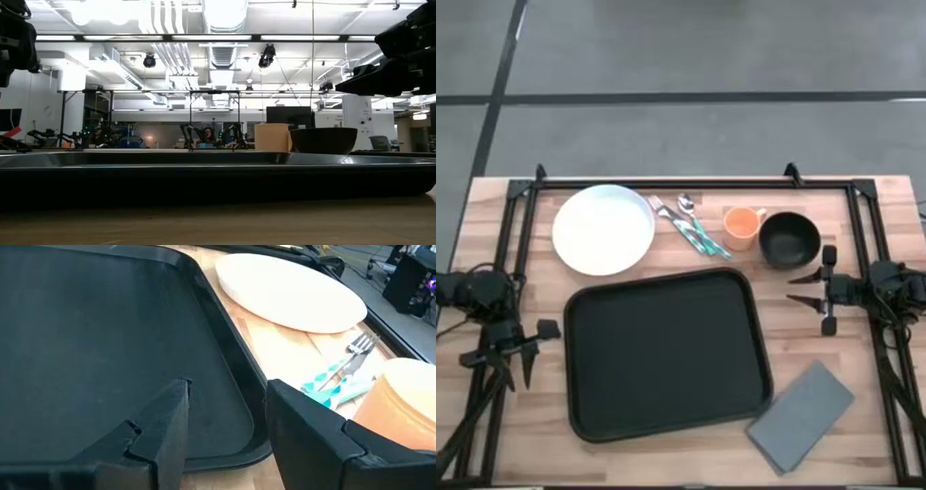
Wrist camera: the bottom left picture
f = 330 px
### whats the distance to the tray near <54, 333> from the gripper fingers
283 millimeters

